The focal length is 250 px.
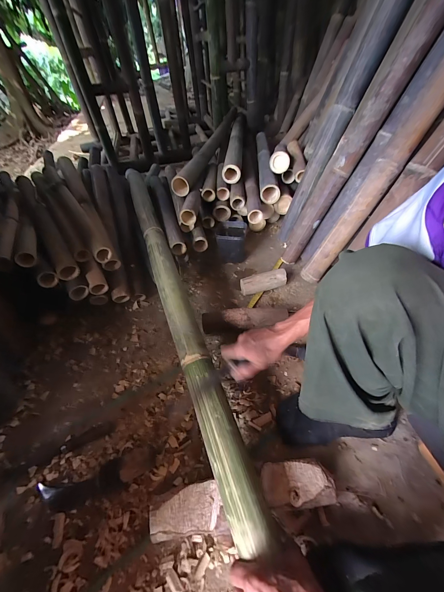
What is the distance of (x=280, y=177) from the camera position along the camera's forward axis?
96.2 cm

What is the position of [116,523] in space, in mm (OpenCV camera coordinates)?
(-197, 423, 459)

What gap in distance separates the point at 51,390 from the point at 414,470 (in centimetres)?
84.8

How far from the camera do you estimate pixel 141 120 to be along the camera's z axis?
1.61 m

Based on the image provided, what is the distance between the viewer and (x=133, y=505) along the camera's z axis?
48.1 cm

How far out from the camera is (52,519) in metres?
0.47

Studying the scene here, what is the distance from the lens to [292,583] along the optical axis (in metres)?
0.31

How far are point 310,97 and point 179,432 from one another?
1990 millimetres

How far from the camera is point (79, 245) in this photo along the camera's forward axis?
730mm

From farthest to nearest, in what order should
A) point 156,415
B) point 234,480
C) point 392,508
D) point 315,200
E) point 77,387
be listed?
point 315,200
point 77,387
point 156,415
point 392,508
point 234,480

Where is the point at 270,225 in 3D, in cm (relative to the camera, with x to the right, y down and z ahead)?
(21.3, -30.9, 108.2)

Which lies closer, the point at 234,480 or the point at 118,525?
the point at 234,480

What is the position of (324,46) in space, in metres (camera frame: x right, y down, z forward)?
(0.606, -1.470, 1.457)

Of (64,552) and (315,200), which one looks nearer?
(64,552)

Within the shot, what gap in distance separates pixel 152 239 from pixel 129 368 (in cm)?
39.6

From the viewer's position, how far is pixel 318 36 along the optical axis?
1.75m

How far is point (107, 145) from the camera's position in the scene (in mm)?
1522

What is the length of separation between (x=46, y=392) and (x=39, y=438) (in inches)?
4.46

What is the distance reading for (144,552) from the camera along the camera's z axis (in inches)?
17.17

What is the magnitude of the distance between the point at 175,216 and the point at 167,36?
4.382ft

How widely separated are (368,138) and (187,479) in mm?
926

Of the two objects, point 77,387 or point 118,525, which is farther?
point 77,387

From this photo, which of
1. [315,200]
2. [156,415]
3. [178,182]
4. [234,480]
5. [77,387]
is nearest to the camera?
[234,480]
